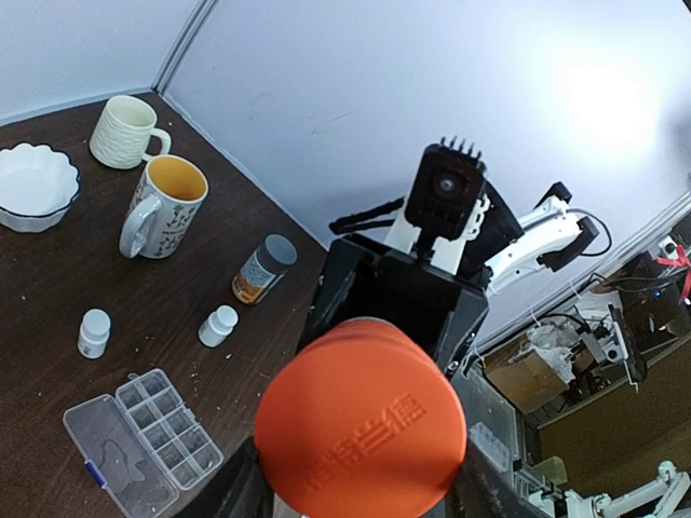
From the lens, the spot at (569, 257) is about 18.1 in away.
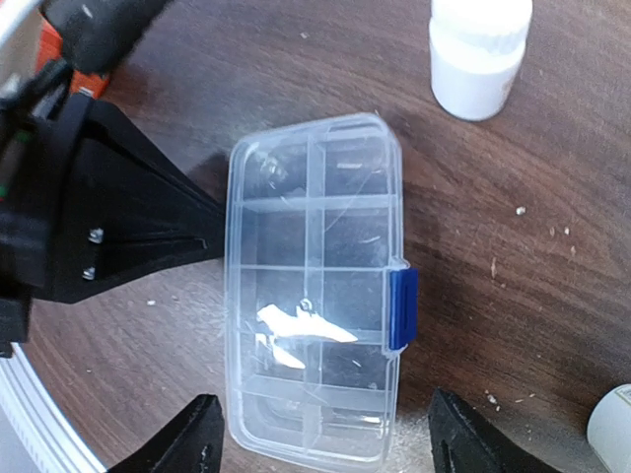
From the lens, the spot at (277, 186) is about 5.1 in away.
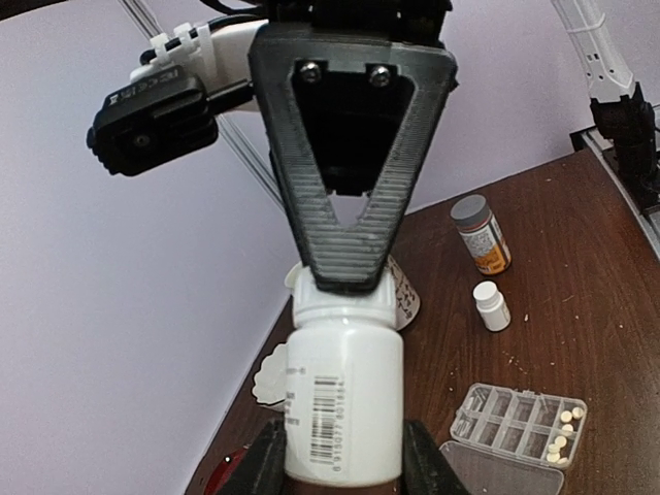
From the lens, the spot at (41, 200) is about 17.6 in away.
